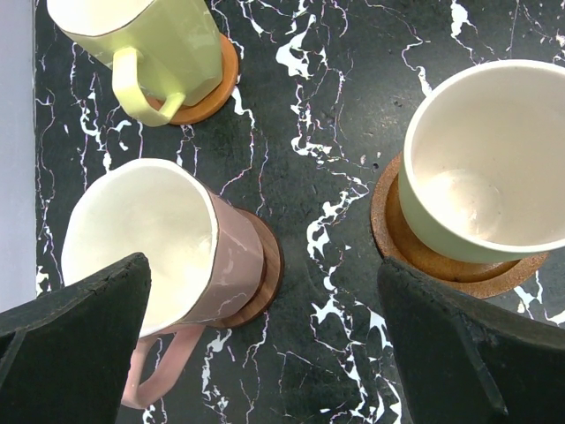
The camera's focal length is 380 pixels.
Question: Robot, is the yellow mug seen at (x=152, y=37) under 40 centimeters from your finger tips?
Answer: yes

Question: Robot, is the pale pinkish cup under 20 centimeters from your finger tips?
Answer: yes

Question: Robot, is the dark brown coaster seen at (x=266, y=293) under 20 centimeters from your finger tips?
Answer: yes

Question: Robot, is the wooden coaster seen at (x=482, y=280) under 12 centimeters from your finger tips?
Answer: no

